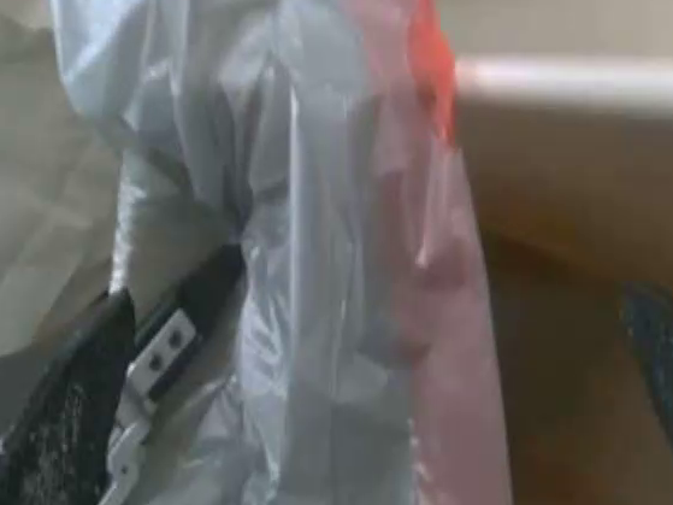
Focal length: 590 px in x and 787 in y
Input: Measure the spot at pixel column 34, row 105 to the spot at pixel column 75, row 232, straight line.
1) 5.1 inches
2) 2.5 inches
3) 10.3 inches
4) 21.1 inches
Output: 2
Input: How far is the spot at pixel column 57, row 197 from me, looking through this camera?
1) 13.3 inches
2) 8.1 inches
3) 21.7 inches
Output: 1
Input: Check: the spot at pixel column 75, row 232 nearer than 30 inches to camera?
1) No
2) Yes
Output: 2
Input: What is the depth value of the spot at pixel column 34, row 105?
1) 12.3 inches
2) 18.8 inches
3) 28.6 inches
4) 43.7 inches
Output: 1
